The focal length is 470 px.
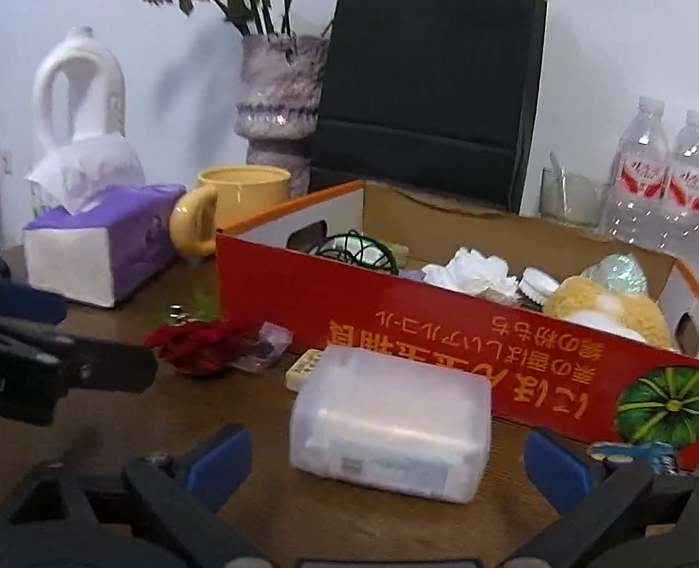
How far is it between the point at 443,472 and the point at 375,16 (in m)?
0.512

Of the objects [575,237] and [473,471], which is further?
[575,237]

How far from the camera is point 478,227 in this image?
1.453ft

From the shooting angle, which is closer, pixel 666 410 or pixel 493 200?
pixel 666 410

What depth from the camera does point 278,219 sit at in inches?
13.91

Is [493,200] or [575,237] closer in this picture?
[575,237]

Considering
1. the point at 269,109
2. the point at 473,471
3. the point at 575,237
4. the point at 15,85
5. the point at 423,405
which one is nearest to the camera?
the point at 473,471

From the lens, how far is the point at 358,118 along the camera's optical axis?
548mm

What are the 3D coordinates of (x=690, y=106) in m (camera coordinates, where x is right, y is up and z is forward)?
(0.407, 0.229, 0.438)

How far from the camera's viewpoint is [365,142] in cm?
55.2

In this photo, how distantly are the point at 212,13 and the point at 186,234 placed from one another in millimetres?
567

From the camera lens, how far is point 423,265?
0.466 metres

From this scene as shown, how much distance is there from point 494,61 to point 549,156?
16.5 cm

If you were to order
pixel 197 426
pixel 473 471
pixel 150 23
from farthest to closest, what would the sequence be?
pixel 150 23, pixel 197 426, pixel 473 471

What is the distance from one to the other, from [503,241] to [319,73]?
0.349 metres

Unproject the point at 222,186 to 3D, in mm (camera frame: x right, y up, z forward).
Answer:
(-117, 90, 420)

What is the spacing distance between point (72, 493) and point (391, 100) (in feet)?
1.728

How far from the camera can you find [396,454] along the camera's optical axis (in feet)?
0.592

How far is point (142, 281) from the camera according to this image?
1.221ft

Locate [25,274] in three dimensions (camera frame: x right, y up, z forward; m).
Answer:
(-0.321, 0.016, 0.389)

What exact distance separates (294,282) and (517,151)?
310 mm

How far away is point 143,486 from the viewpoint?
74 millimetres

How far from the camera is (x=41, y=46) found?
40.74 inches
